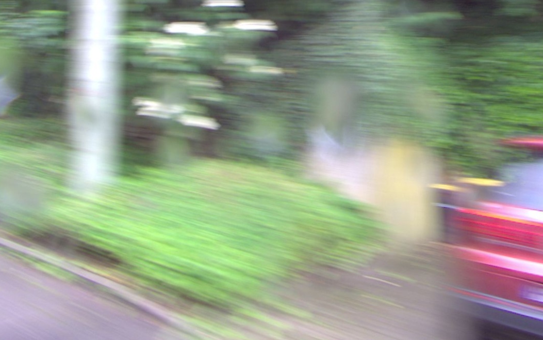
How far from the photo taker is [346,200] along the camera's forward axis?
617 cm

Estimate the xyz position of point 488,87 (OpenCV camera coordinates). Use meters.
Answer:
(3.66, -1.34, 8.40)

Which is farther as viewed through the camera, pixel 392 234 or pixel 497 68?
pixel 497 68

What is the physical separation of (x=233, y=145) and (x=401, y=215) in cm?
250

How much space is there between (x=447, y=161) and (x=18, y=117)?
7.74 meters

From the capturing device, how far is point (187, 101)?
5248mm

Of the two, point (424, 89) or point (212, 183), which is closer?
point (212, 183)

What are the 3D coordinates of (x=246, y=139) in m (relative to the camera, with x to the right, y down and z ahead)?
(-0.31, -0.38, 6.53)

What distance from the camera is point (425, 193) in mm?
8275

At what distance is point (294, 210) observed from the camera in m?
4.58

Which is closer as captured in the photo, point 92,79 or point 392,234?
point 92,79

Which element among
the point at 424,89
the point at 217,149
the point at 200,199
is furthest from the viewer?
the point at 424,89

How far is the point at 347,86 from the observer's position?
6.08 meters

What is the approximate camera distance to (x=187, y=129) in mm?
5207

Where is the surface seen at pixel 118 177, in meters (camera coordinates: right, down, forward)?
(-1.65, 0.07, 5.60)

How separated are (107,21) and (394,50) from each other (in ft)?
11.1

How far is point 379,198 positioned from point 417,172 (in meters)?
2.02

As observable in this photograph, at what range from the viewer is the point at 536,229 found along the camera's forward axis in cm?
315

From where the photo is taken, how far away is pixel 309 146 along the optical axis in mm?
6615

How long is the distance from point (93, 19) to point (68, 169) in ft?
5.34

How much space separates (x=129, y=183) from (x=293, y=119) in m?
2.46

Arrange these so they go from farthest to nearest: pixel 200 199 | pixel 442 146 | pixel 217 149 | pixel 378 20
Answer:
pixel 442 146 > pixel 217 149 > pixel 378 20 > pixel 200 199

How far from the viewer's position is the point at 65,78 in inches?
216
